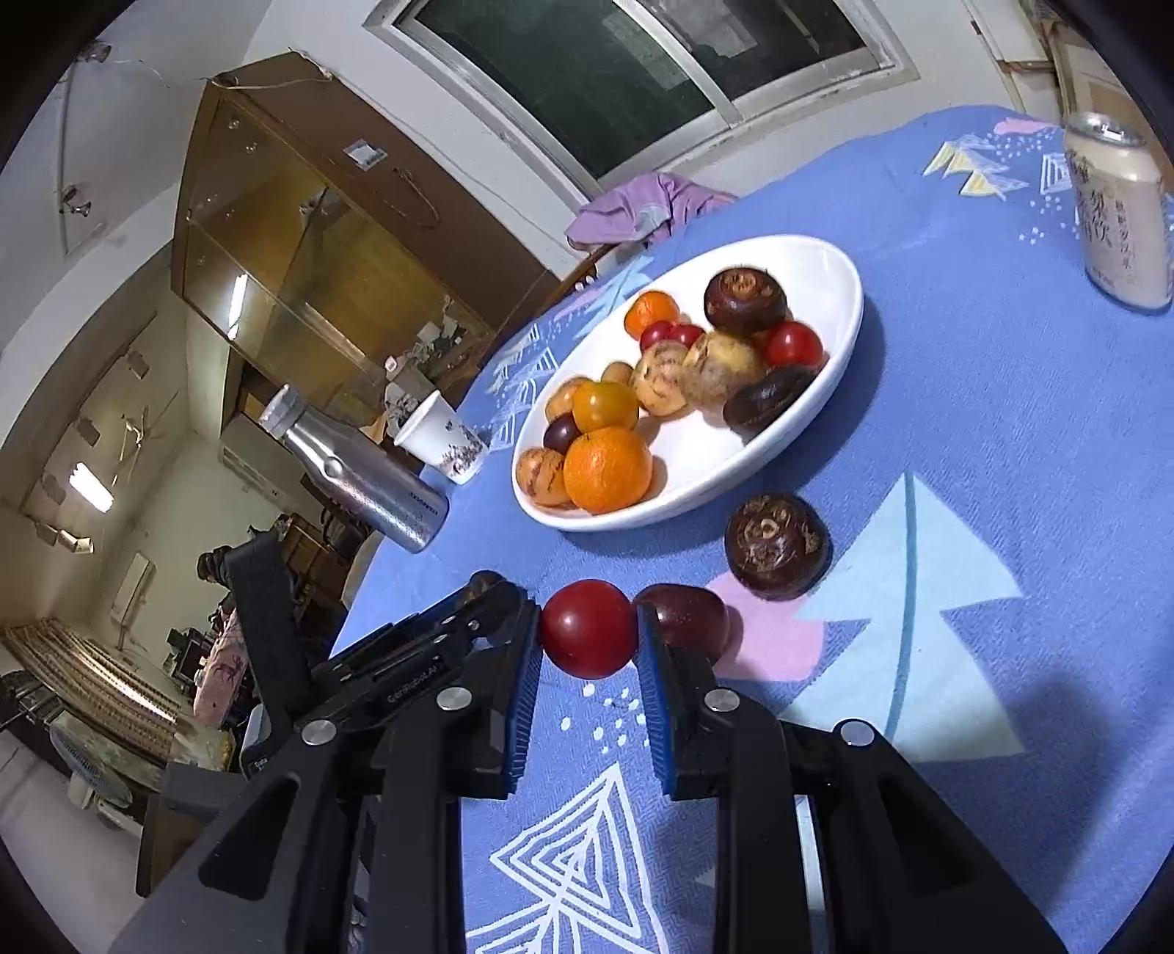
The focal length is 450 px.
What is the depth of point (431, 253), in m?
1.074
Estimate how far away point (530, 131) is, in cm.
110.4
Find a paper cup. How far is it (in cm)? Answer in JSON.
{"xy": [434, 432], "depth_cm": 43.1}
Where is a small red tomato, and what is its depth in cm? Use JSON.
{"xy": [792, 343], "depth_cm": 19.2}
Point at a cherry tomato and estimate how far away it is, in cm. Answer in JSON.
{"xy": [588, 621], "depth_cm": 11.5}
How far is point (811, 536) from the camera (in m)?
0.152
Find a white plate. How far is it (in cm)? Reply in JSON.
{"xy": [817, 303], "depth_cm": 22.5}
